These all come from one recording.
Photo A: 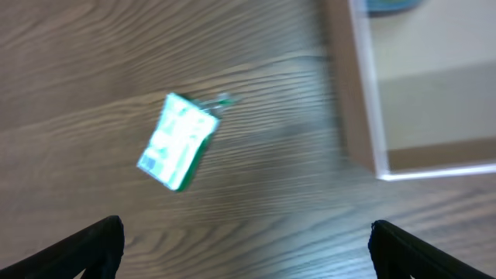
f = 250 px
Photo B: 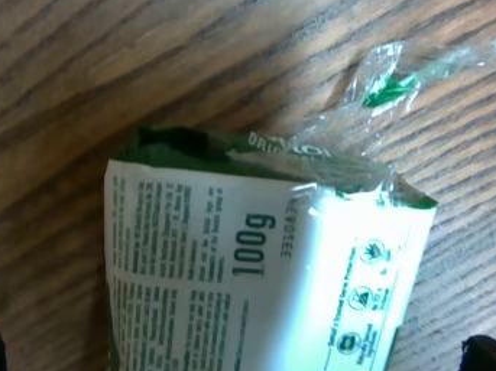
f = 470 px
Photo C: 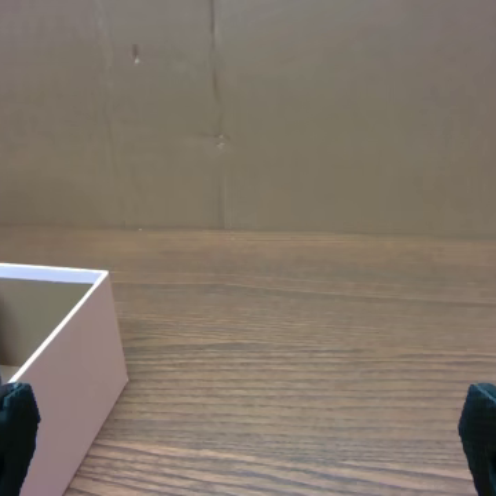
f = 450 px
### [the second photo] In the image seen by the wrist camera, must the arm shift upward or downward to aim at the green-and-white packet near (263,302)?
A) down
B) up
B) up

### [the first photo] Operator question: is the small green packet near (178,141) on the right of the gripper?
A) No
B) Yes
A) No

